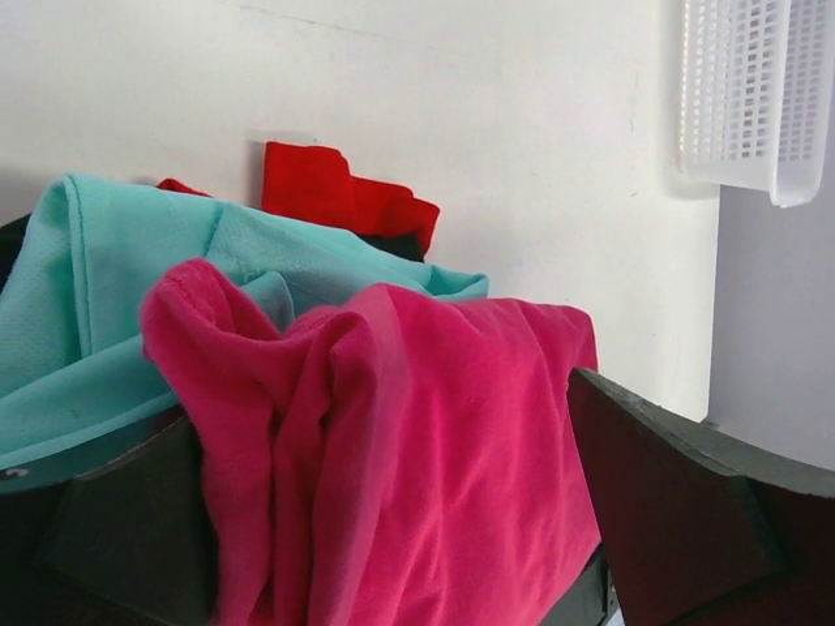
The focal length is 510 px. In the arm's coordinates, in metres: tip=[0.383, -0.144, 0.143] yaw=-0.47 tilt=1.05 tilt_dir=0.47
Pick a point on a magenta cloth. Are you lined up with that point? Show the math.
Magenta cloth: pixel (332, 429)
Spot straight below the gripper: (219, 336)
Error right in the picture: about -0.036 m (measured in the arm's xy plane; from this camera angle, the point appears right of the landing spot)
Error up in the picture: about -0.005 m
Picture right, in the arm's axes = (cos(yaw), sin(yaw)) = (cos(-0.47), sin(-0.47)) = (0.892, -0.453)
Picture up, in the arm's axes = (-sin(yaw), cos(yaw)) = (0.453, 0.892)
Move = error right * picture right + error up * picture up = -0.036 * (0.892, -0.453) + (-0.005) * (0.453, 0.892) = (-0.034, 0.012) m
Target = tip + move = (0.383, -0.144) + (-0.034, 0.012) = (0.349, -0.132) m
Length of the move = sqrt((-0.034)^2 + 0.012^2) = 0.036 m
Lined up (within 0.02 m)? 0.036 >= 0.02, so no
